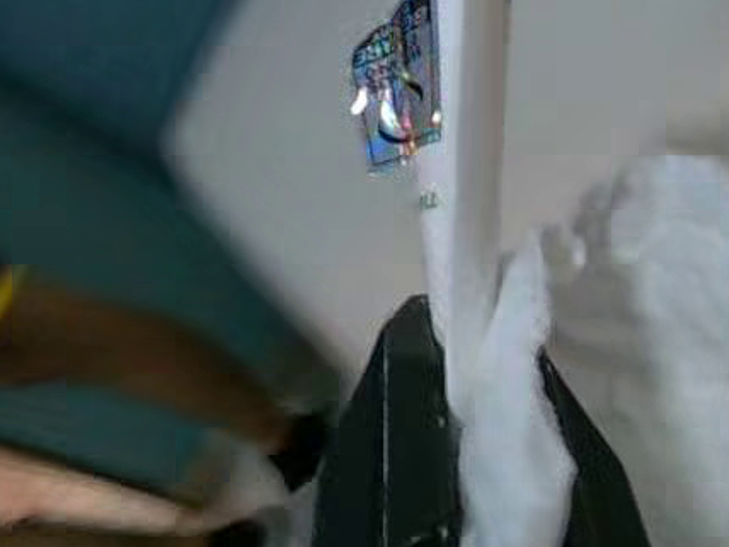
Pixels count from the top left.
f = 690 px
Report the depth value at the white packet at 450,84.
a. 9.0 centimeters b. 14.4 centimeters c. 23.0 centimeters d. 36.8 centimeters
a
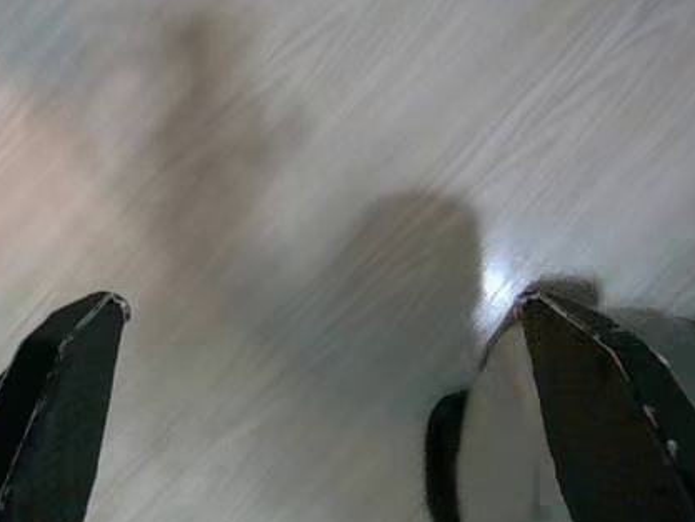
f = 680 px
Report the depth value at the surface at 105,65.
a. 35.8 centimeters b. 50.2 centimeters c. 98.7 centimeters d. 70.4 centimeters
b
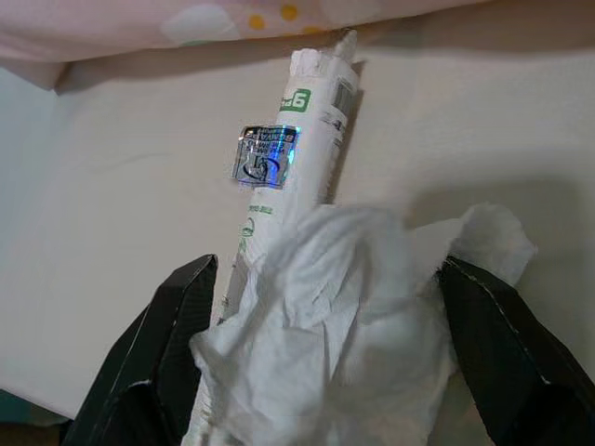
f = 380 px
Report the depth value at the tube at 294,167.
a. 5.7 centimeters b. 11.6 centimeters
b
